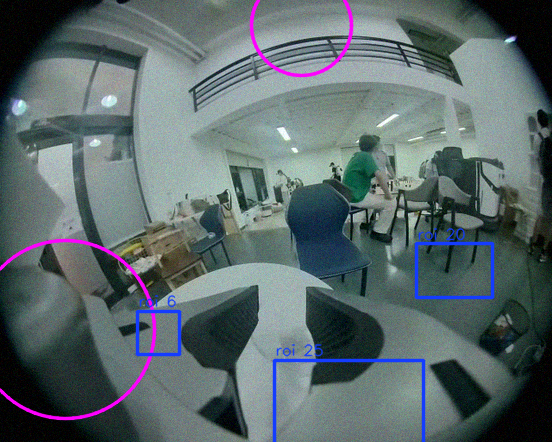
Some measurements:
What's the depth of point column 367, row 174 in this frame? around 4.1 ft
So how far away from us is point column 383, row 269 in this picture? around 3.4 ft
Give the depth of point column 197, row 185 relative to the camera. around 8.4 ft
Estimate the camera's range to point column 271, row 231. around 9.3 ft
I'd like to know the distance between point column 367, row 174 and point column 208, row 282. around 5.5 ft
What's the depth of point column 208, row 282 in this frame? around 1.2 ft
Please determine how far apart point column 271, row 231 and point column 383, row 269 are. around 7.1 ft
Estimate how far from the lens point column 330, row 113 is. around 9.5 ft
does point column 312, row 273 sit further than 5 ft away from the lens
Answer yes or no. no
